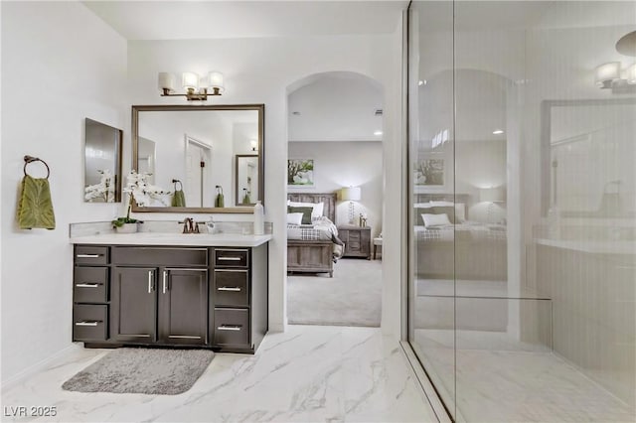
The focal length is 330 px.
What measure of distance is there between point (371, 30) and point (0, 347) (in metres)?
3.53

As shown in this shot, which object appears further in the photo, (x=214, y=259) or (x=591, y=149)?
(x=214, y=259)

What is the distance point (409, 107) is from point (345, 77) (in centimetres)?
88

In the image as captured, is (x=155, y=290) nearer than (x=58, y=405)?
No

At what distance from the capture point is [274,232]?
3.03 m

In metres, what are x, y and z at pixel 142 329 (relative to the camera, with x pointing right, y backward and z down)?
(-1.33, -2.47, 0.89)

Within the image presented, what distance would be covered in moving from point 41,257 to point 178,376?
1251mm

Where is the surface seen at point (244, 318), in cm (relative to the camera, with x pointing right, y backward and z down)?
(-55, -244, 80)

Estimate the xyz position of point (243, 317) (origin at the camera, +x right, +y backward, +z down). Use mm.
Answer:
(-553, -2438, 791)

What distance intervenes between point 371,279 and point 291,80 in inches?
128

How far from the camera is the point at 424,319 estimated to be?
2.23 m

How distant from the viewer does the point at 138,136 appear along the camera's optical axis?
3115mm

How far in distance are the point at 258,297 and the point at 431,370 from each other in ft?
4.56

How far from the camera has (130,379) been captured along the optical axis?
6.78 ft

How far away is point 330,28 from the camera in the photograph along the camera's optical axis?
2877mm

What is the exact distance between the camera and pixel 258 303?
2.68 meters

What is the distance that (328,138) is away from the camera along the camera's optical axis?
23.8ft

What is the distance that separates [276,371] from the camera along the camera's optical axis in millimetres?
2238

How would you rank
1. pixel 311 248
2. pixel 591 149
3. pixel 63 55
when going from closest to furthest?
1. pixel 591 149
2. pixel 63 55
3. pixel 311 248

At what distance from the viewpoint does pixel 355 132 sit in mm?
6766

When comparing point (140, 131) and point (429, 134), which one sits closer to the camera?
point (429, 134)

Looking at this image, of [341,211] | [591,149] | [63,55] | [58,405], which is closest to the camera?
[591,149]

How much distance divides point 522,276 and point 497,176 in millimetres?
396
